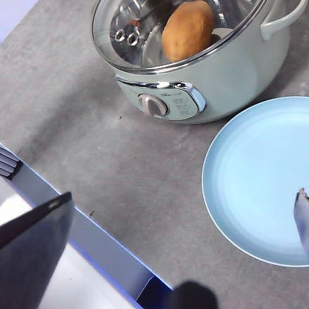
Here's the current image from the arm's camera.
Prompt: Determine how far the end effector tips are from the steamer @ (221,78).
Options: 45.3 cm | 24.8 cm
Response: 24.8 cm

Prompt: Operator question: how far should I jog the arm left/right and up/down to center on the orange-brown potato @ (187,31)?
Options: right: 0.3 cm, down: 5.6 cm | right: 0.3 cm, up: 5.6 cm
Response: right: 0.3 cm, up: 5.6 cm

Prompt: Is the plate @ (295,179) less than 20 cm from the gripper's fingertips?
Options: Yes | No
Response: No

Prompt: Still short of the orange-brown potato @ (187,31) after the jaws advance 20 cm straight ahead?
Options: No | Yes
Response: Yes

